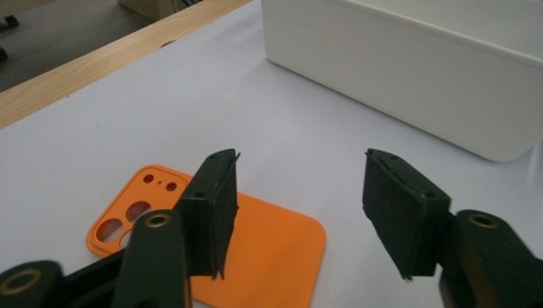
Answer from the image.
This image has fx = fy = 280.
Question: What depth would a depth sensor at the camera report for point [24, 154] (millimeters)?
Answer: around 240 mm

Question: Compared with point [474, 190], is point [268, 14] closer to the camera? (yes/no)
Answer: no

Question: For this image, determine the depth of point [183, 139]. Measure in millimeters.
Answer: around 252 mm

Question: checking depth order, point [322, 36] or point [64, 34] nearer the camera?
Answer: point [322, 36]

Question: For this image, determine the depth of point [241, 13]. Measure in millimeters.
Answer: around 399 mm

